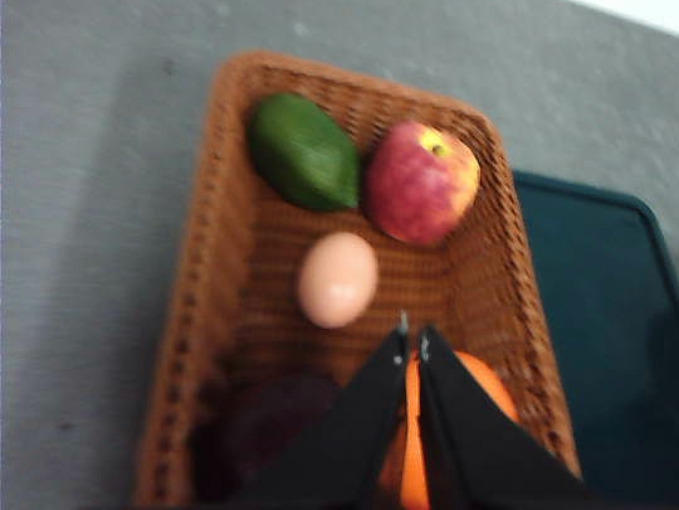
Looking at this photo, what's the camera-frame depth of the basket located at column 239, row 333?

The basket located at column 239, row 333 lies at roughly 31.0cm from the camera.

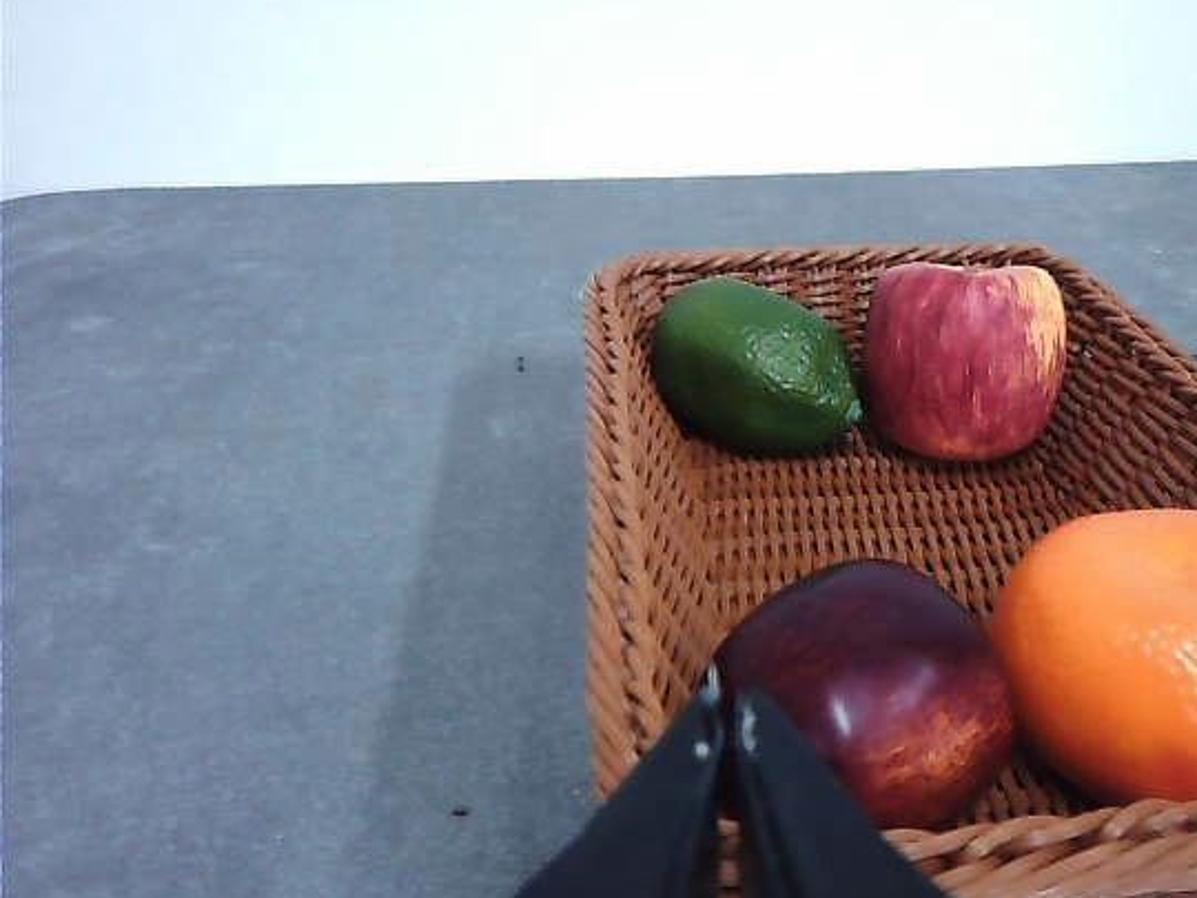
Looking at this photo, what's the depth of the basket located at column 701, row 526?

The basket located at column 701, row 526 lies at roughly 33.1cm from the camera.

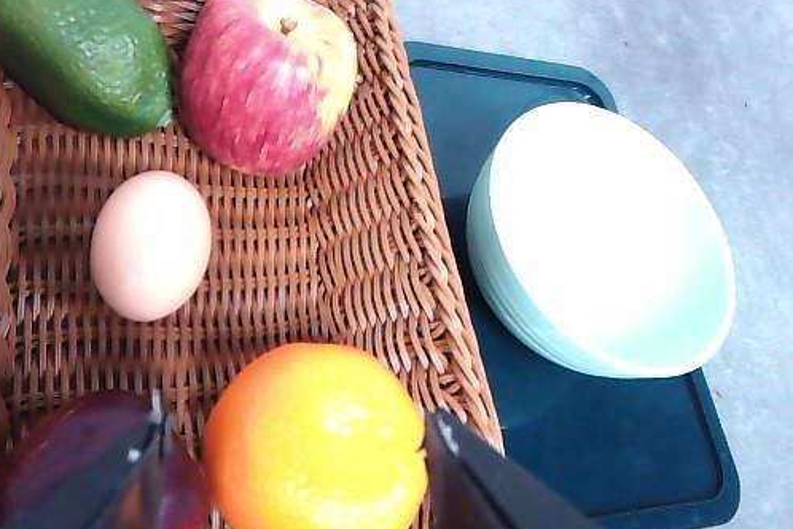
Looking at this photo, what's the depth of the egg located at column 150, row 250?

The egg located at column 150, row 250 lies at roughly 25.5cm from the camera.

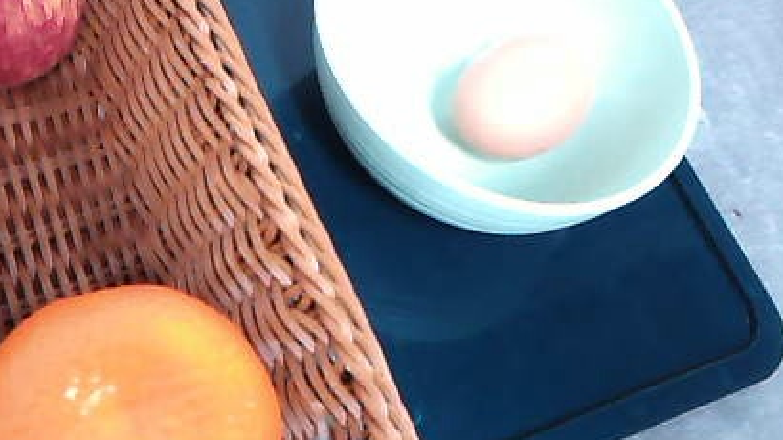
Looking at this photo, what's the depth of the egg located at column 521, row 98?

The egg located at column 521, row 98 lies at roughly 31.5cm from the camera.

